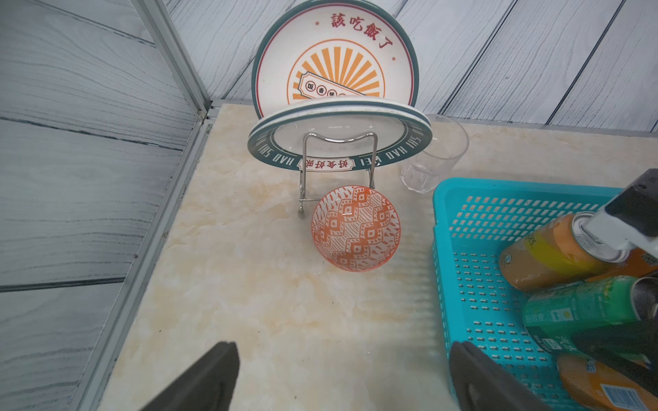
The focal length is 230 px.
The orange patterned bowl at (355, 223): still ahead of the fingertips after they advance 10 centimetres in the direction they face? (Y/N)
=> Y
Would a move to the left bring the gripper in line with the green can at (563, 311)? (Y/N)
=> N
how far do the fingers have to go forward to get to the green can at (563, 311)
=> The gripper's remaining advance to be level with the green can at (563, 311) is 10.7 centimetres.
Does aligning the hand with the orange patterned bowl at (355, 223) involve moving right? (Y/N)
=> Y
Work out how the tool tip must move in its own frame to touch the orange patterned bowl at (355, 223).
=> Measured from the fingertips in the tool frame, the orange patterned bowl at (355, 223) lies 2.7 centimetres to the right, 7.5 centimetres down and 24.0 centimetres forward.
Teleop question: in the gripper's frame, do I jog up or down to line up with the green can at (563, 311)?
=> In the tool frame, pointing straight at the green can at (563, 311) requires the gripper to move down.
